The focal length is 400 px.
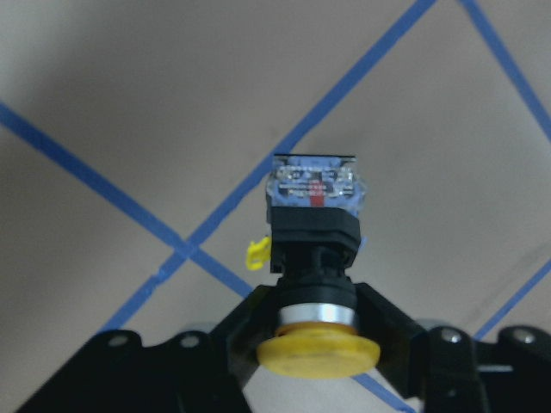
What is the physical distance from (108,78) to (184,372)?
175 millimetres

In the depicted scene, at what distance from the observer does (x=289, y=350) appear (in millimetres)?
115

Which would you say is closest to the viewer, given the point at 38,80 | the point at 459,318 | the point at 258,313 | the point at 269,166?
the point at 258,313

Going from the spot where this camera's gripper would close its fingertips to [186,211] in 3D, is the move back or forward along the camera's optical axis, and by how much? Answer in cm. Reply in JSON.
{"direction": "forward", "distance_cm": 8.8}

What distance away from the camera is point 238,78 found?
0.232 metres

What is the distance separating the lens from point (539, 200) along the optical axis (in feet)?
1.029

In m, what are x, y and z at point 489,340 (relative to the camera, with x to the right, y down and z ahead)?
(0.178, 0.116, 0.345)

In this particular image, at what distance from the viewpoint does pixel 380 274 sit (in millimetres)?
296

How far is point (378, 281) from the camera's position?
0.298m

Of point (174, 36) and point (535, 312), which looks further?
point (535, 312)

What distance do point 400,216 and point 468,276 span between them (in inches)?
3.39

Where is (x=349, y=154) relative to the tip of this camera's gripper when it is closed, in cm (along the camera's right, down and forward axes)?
(3.2, -7.2, 10.3)

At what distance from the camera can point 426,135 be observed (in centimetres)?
27.3

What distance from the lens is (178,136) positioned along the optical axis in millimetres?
233

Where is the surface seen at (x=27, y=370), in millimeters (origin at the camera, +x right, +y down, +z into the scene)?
(-160, 104, 251)

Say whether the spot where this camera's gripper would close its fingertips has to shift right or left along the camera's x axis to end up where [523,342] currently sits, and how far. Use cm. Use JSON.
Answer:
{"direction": "right", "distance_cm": 5.0}

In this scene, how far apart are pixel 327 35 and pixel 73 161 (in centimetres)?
16.2

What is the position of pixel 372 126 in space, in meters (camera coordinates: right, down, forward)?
(0.058, -0.051, 0.261)

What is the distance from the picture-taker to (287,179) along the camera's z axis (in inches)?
5.96

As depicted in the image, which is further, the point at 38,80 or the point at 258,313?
the point at 38,80

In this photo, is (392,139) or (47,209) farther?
(392,139)

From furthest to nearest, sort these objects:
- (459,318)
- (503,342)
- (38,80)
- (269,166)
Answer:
(459,318), (269,166), (38,80), (503,342)

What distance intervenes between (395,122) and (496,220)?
12.0 cm

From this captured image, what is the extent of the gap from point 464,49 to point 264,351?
9.36 inches

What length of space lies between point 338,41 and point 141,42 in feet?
0.368

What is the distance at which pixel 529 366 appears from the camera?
9.5 cm

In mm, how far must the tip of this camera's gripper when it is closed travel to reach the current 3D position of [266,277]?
117
